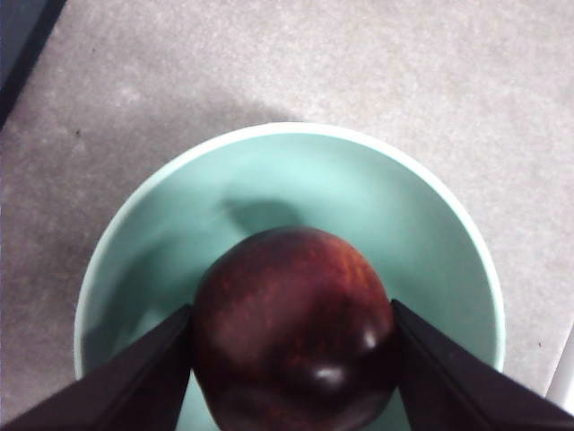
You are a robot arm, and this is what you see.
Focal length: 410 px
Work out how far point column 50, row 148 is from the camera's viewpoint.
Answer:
Approx. 166 millimetres.
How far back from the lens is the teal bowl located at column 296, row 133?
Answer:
Approx. 122 millimetres.
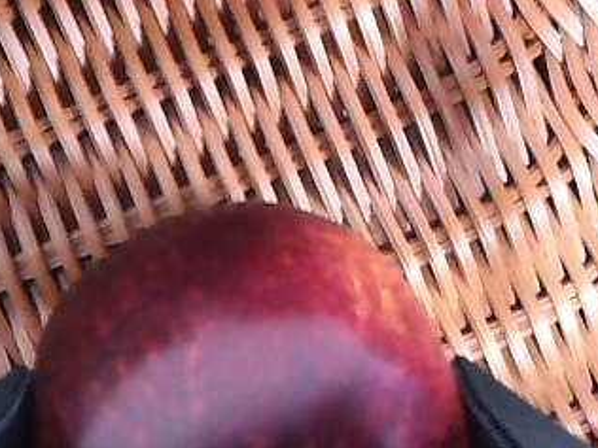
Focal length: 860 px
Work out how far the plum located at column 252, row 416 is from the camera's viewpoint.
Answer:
Approx. 94 millimetres.
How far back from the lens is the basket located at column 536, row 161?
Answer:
Approx. 163 millimetres.
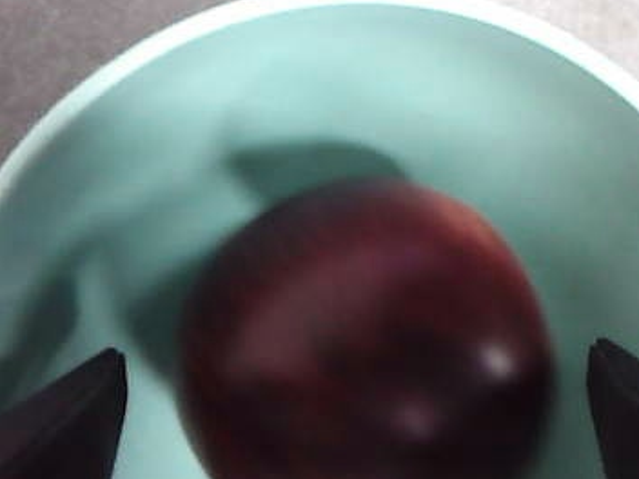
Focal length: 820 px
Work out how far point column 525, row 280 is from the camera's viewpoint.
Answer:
Approx. 130 millimetres.
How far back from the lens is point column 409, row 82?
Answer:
Approx. 142 millimetres.
